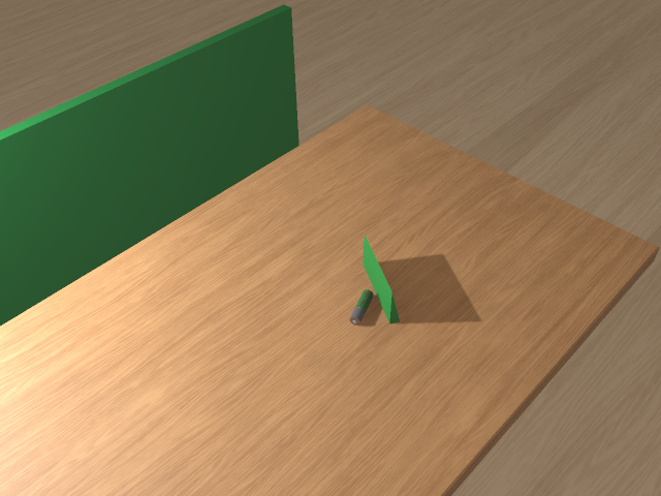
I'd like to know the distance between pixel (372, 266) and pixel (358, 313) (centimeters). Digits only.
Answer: 6.9
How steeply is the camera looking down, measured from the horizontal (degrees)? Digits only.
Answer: 44
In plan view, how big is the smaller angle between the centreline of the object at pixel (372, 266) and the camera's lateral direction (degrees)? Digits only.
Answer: 74
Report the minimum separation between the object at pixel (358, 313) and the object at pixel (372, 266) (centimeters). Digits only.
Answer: 0.6
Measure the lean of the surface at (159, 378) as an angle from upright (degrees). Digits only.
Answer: 90
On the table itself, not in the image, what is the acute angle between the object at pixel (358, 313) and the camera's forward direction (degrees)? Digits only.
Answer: 23
